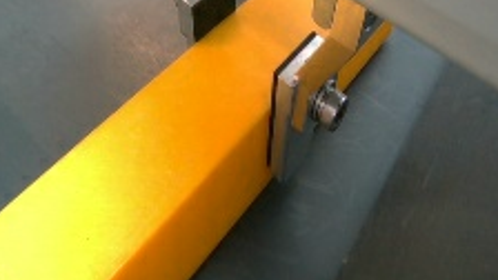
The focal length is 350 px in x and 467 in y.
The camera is 0.128 metres above the table.
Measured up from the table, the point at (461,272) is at 0.040 metres.
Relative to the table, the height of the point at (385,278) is 0.023 metres.
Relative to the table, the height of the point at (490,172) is 0.038 metres.
